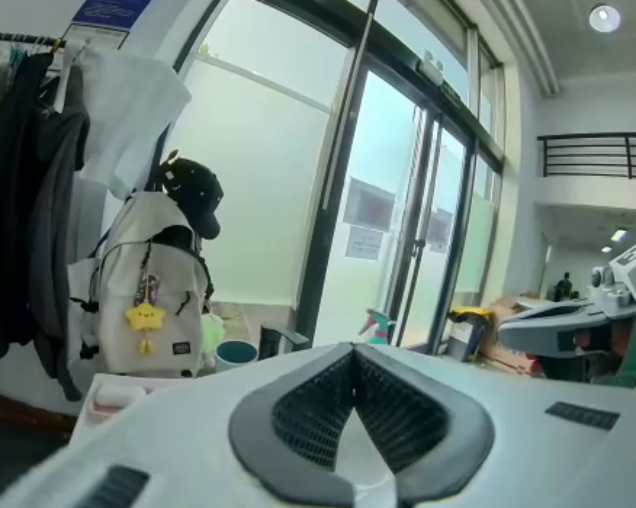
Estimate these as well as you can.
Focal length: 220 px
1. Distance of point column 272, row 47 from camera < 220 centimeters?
Yes.
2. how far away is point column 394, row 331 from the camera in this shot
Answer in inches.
69.8 inches.
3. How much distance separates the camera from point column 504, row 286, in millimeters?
2289 millimeters.
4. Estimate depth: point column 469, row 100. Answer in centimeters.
183.9 centimeters.
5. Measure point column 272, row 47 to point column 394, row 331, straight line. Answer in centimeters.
226.9 centimeters.
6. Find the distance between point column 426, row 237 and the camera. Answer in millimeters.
1705 millimeters.
